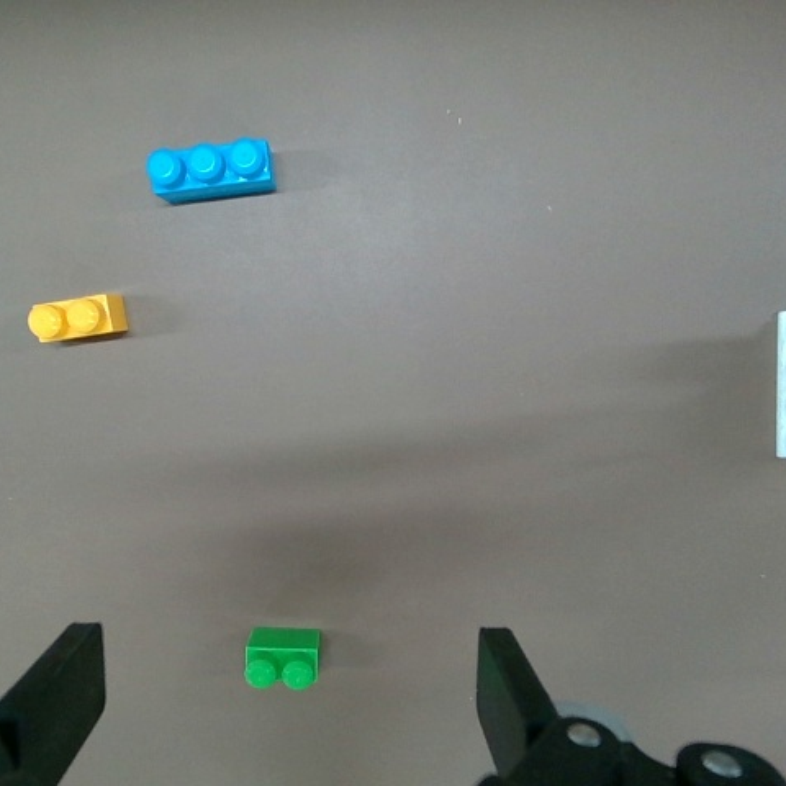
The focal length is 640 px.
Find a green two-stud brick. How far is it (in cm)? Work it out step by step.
Pixel: (280, 654)
Edges: (246, 657), (318, 660)
Span in the image = sqrt((318 - 246)^2 + (660 - 657)^2) = 72 px
Actual span: about 6.2 cm
Depth = focal length * actual span / span in the image = 640 * 6.2 / 72 = 55.1 cm
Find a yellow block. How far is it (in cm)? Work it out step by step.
Pixel: (94, 315)
Edges: (28, 325), (125, 311)
Span in the image = sqrt((125 - 28)^2 + (325 - 311)^2) = 98 px
Actual span: about 7.6 cm
Depth = focal length * actual span / span in the image = 640 * 7.6 / 98 = 49.6 cm
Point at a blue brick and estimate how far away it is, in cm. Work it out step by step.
Pixel: (207, 171)
Edges: (151, 178), (272, 163)
Span in the image = sqrt((272 - 151)^2 + (178 - 163)^2) = 122 px
Actual span: about 9.2 cm
Depth = focal length * actual span / span in the image = 640 * 9.2 / 122 = 48.3 cm
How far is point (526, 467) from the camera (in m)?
0.554
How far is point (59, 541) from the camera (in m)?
0.575
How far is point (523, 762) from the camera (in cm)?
10.3
